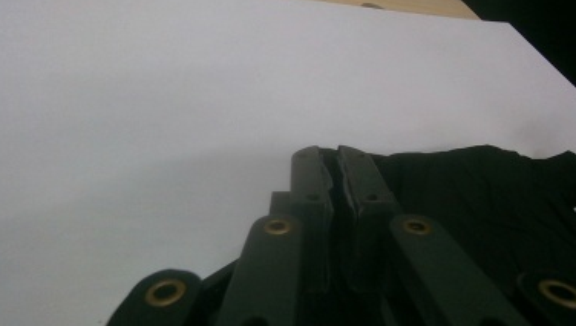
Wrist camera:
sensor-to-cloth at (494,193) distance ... 22 cm
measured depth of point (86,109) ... 15 cm
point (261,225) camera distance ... 7 cm
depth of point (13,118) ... 14 cm
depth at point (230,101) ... 19 cm
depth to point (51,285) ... 11 cm
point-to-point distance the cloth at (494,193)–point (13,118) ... 26 cm
